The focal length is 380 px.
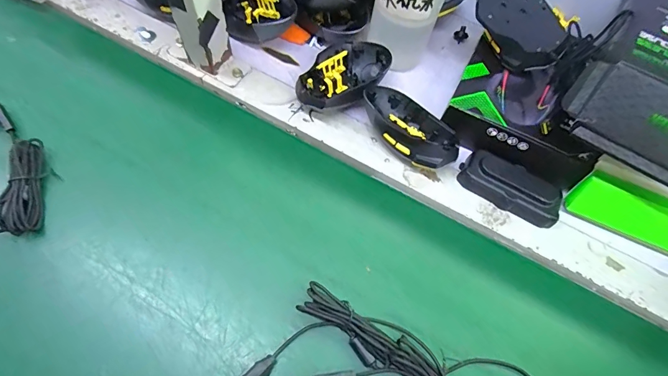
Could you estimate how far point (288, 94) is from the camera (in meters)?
0.44

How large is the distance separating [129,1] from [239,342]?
0.45 meters

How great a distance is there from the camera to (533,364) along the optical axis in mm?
338

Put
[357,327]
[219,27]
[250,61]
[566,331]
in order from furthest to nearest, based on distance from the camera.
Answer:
[250,61] > [219,27] > [566,331] > [357,327]

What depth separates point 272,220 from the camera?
1.234ft

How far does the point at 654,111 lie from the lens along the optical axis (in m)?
0.31

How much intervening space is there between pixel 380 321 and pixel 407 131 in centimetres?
18.7

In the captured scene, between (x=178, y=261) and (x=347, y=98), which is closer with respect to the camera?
(x=178, y=261)

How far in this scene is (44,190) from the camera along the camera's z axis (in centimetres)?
36.8

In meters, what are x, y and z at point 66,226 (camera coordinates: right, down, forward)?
(-0.257, 0.037, 0.360)

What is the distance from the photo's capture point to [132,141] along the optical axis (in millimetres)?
415

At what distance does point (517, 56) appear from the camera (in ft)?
1.31

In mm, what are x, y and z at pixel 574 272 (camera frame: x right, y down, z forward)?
(244, 85, 380)

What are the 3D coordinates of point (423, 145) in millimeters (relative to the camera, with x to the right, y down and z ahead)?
(92, -43, 383)

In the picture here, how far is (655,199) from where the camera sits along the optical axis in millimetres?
375

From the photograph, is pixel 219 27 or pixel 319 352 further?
pixel 219 27

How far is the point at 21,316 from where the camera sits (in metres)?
0.32

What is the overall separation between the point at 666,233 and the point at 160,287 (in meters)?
0.50

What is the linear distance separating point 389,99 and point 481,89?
0.329 ft

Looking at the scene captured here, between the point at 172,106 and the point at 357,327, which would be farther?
the point at 172,106

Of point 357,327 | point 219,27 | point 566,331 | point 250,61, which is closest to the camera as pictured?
point 357,327

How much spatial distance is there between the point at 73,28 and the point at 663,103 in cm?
61.7

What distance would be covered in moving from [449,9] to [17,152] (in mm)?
503
